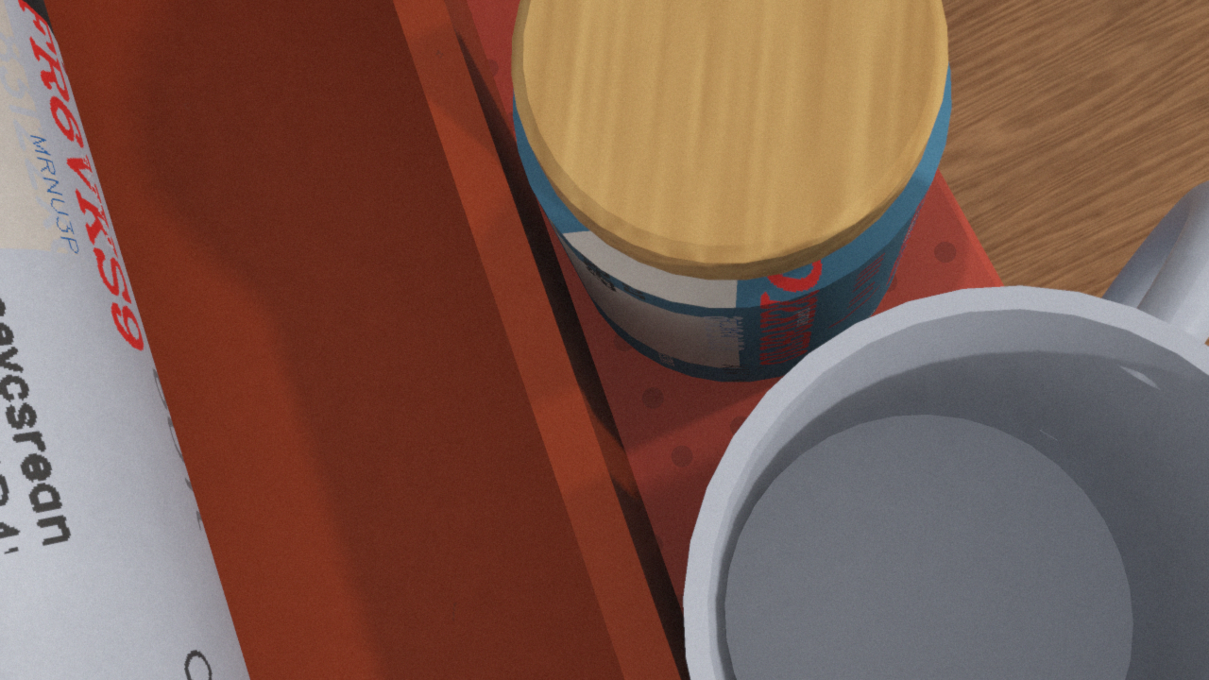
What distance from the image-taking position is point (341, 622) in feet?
0.988

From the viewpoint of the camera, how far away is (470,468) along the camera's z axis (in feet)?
0.997

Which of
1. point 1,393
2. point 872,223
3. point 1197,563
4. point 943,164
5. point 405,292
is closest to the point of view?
point 1,393

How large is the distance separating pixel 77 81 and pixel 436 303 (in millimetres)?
93

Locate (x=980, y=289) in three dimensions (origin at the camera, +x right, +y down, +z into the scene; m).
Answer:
(0.048, -0.006, 0.194)

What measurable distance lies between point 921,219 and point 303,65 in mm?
132

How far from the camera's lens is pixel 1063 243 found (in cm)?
92.1

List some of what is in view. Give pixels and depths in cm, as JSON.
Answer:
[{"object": "jar", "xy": [731, 163], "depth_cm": 20.9}]

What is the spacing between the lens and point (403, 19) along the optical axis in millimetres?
245

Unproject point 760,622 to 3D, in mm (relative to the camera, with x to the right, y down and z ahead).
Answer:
(30, 54, 292)

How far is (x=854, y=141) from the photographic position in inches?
8.17

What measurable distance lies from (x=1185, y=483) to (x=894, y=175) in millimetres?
69

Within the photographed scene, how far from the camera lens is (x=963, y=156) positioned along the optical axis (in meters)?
0.936

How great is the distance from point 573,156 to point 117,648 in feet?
0.287

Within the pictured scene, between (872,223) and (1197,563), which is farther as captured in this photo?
(1197,563)

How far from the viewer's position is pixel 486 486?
303 mm

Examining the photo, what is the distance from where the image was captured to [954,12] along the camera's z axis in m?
0.952

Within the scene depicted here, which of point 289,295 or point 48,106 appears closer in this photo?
point 48,106
